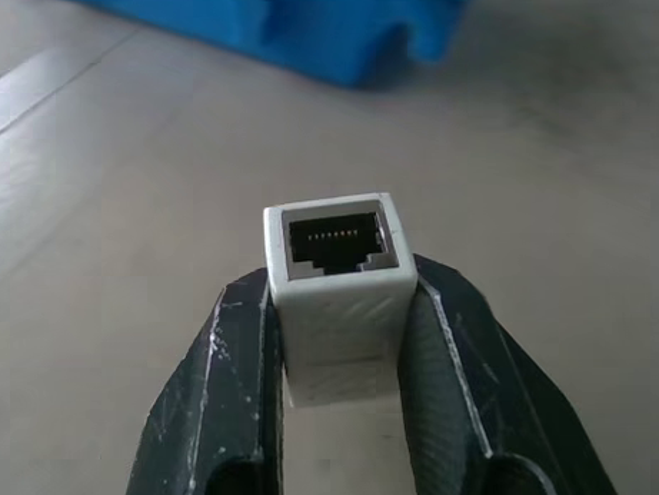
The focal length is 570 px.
[request] How far off is pixel (93, 305) from whoever took this picture in m? No need to be exact.
[reply] approximately 0.13m
[request] how far away is pixel (36, 162) from the camera in this shot
(Unit: m) No need to be exact.
[reply] approximately 0.16m
[request] From the camera, how far is pixel (438, 389) in m? No need to be exact.
[reply] approximately 0.07m
